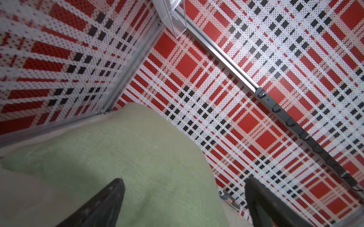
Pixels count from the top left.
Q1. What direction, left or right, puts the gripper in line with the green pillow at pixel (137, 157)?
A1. left

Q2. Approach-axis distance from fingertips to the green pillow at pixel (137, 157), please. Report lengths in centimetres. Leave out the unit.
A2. 12.0

